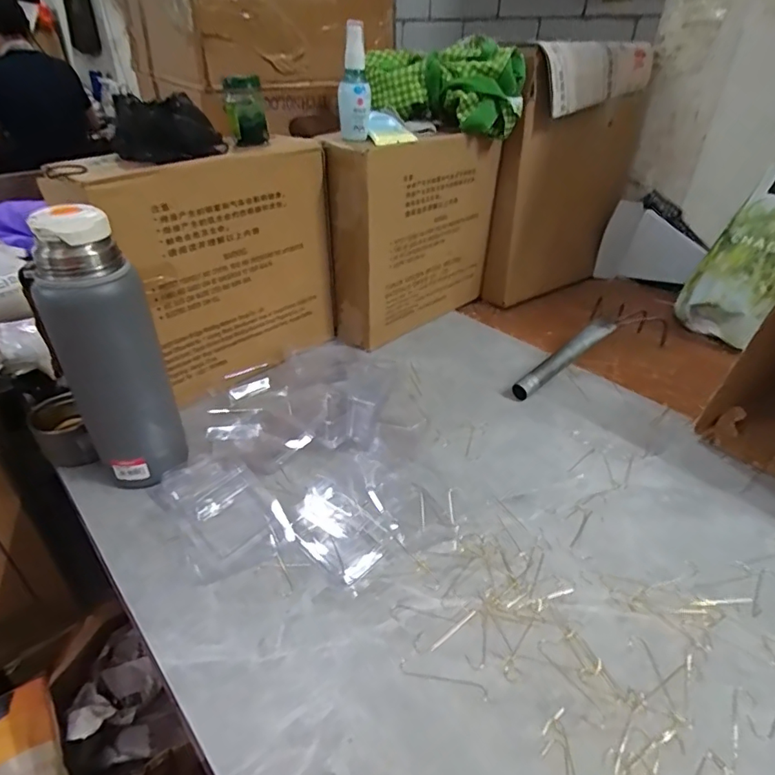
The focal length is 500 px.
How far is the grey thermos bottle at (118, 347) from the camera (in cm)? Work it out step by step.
Edges: (52, 205), (161, 479)
Actual size ~ 26.5 cm
Size in pixels = sqrt((161 - 52)**2 + (479 - 205)**2) = 295 px
Distance = focal length * actual size / size in pixels = 500 * 26.5 / 295 = 44.9 cm
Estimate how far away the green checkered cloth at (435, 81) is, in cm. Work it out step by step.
Edges: (365, 69), (523, 92)
Actual size ~ 22.2 cm
Size in pixels = sqrt((523 - 365)**2 + (92 - 69)**2) = 160 px
Distance = focal length * actual size / size in pixels = 500 * 22.2 / 160 = 69.4 cm
